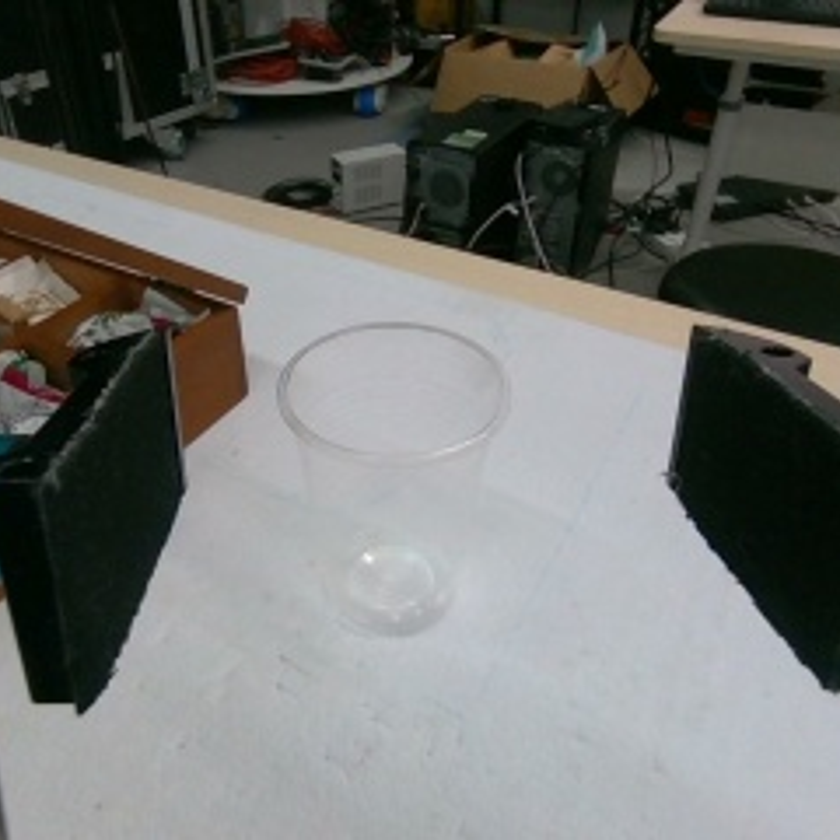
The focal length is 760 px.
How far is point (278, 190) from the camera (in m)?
2.31
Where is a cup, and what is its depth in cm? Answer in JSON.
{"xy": [397, 397], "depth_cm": 26.7}
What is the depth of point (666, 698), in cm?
25.1
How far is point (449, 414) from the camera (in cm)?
26.3
